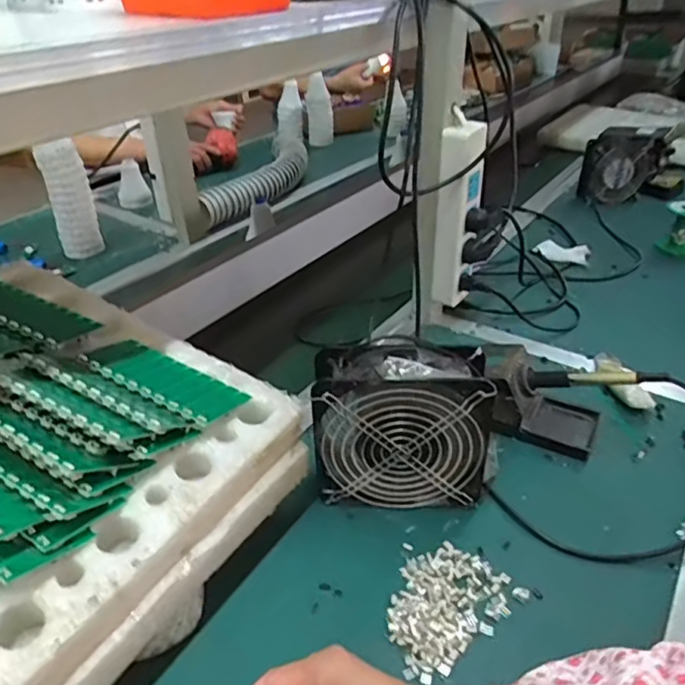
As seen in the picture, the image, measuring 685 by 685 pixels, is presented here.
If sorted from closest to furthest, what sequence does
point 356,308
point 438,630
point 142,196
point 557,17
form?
1. point 438,630
2. point 356,308
3. point 142,196
4. point 557,17

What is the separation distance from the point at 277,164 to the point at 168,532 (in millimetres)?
1004

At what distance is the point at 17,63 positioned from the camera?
29.8 cm

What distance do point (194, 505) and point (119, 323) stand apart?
0.229 meters

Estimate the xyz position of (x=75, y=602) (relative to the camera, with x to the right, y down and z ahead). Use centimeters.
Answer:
(-15.7, 15.3, 33.8)

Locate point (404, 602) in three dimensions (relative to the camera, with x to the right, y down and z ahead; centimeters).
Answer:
(4.9, 20.4, 45.2)

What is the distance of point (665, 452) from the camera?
0.590 meters

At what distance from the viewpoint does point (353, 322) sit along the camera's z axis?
77.9 centimetres

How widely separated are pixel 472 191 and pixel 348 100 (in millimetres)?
1281

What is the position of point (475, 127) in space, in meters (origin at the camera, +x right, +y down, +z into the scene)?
(0.154, -0.249, 0.665)

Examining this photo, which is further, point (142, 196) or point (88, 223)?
point (142, 196)

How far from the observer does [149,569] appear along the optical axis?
1.191 feet

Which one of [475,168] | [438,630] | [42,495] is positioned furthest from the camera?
[475,168]

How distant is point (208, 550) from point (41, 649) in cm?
11.8

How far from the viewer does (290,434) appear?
18.65 inches

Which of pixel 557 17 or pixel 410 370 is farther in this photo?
pixel 557 17

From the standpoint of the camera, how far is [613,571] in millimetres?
484

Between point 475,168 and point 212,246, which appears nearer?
point 475,168

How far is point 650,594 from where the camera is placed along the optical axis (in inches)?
18.53

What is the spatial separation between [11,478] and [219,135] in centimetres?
126.2

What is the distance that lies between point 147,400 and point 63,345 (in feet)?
0.387

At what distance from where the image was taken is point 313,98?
1583mm

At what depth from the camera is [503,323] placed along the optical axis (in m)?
0.776
